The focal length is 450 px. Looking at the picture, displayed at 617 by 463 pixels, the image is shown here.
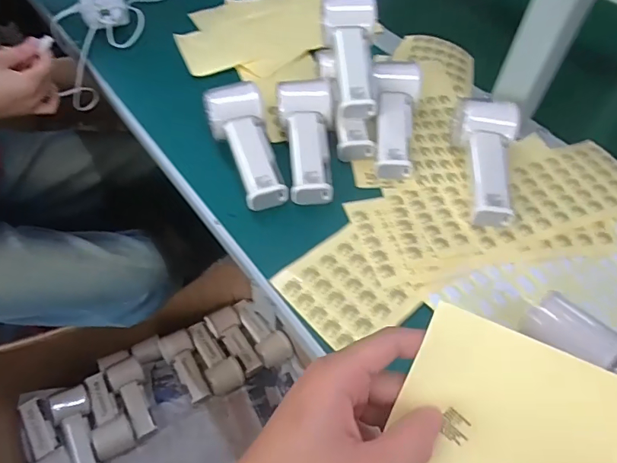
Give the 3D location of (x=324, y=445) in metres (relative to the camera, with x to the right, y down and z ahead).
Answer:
(0.007, 0.095, 0.198)

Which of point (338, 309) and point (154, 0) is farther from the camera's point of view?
point (154, 0)

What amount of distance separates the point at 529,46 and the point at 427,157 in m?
0.151

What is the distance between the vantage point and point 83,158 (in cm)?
82.0

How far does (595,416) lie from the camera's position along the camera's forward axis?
0.693 ft

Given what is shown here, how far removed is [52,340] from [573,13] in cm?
96.4

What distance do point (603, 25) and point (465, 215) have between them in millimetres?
609

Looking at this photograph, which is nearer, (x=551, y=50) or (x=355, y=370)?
(x=355, y=370)

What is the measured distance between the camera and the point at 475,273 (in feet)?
1.368

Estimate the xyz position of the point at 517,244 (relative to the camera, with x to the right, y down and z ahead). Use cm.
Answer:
(20.3, 1.3, 43.5)

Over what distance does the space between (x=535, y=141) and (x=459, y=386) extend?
387mm

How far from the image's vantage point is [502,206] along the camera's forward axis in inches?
16.84

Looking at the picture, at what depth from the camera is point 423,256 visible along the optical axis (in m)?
0.420

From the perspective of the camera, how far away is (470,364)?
0.233 m

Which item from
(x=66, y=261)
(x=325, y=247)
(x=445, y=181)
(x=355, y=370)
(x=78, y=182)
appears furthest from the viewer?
(x=78, y=182)

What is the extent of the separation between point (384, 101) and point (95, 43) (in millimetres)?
416

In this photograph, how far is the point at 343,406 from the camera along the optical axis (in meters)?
0.210

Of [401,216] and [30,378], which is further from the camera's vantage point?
[30,378]

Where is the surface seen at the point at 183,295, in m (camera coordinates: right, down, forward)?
(-0.294, 0.151, 1.055)

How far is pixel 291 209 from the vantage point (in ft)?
1.521

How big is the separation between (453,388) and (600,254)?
11.58 inches

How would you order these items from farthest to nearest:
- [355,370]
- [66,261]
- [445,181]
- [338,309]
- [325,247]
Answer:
[66,261] → [445,181] → [325,247] → [338,309] → [355,370]

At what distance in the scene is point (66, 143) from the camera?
81.3cm
